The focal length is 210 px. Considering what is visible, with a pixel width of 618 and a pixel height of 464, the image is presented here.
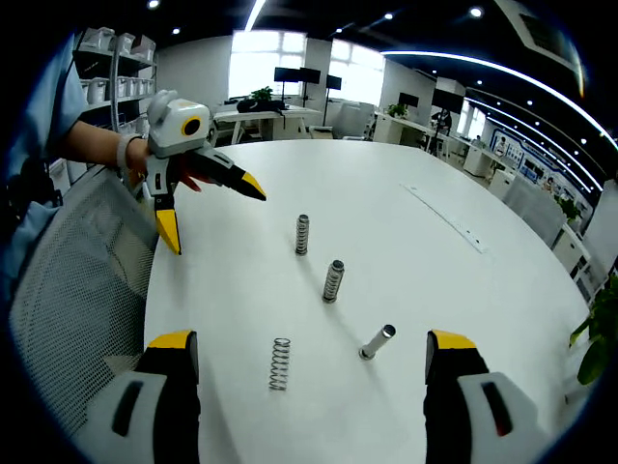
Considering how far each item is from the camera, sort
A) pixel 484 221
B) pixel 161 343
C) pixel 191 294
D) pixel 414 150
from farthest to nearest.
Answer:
pixel 414 150, pixel 484 221, pixel 191 294, pixel 161 343

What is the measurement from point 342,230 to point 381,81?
5.582m

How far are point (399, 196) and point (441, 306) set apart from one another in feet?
0.999

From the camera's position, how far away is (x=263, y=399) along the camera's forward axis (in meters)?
0.138

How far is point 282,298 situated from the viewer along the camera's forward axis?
228 millimetres

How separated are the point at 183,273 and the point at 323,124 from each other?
4725 mm

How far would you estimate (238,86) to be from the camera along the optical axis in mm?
3153

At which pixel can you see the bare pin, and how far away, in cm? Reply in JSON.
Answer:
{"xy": [376, 342], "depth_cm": 15.6}

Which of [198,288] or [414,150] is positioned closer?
[198,288]

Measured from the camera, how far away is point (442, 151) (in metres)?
3.172

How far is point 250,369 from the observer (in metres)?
0.160

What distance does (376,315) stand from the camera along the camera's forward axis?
0.719 feet

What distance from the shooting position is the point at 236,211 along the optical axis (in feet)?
1.158

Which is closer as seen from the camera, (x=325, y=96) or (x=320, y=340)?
(x=320, y=340)

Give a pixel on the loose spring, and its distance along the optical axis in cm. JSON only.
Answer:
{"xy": [281, 363], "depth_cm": 16.9}

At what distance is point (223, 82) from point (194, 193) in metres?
4.314

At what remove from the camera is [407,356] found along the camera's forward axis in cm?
17.9

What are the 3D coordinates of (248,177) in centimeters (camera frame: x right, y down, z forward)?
(-9.3, -9.0, 27.6)

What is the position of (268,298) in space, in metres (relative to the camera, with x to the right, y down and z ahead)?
(-0.051, 0.068, 0.226)
